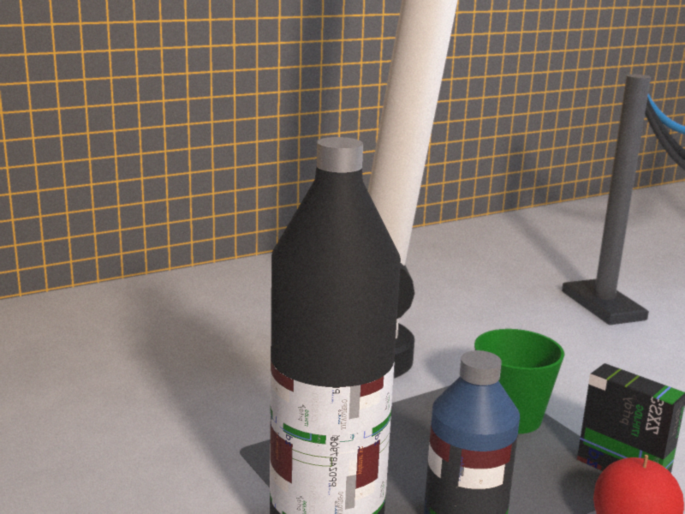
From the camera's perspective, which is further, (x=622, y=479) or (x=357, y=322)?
(x=622, y=479)

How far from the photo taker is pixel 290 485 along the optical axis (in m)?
0.63

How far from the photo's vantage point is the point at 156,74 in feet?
3.56

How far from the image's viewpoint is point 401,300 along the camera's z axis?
89.7 centimetres

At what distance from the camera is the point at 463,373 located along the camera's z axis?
661 millimetres

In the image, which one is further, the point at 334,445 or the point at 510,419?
the point at 510,419

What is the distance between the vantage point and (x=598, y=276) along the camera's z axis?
1.10 meters

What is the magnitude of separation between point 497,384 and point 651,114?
0.52 meters

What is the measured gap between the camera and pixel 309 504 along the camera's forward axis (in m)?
0.63

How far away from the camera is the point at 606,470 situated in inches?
27.50

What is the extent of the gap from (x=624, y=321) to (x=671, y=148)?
0.21 m

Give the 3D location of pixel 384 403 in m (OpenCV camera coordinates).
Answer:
(0.029, 0.102, 0.622)

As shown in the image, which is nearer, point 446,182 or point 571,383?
point 571,383

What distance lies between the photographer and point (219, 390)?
89.4cm

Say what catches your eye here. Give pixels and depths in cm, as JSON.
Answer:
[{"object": "box", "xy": [629, 419], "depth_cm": 75.3}]

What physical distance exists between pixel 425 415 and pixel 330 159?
0.37m

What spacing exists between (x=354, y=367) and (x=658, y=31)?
3.792 feet

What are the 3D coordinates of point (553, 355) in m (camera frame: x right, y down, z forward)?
(0.201, 0.093, 0.850)
